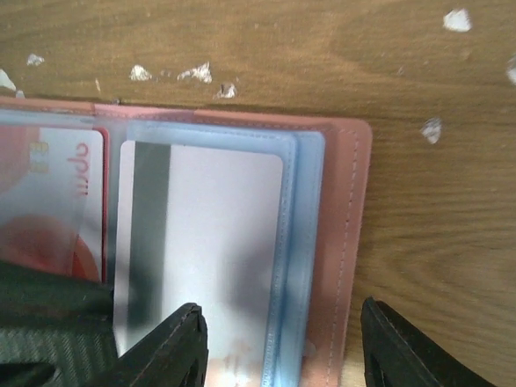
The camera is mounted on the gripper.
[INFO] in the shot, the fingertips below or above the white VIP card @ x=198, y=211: below
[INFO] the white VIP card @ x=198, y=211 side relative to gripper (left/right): left
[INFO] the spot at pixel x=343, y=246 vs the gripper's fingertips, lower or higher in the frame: higher
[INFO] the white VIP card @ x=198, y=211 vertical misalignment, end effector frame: up: 22 mm
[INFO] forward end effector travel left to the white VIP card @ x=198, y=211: 24 mm
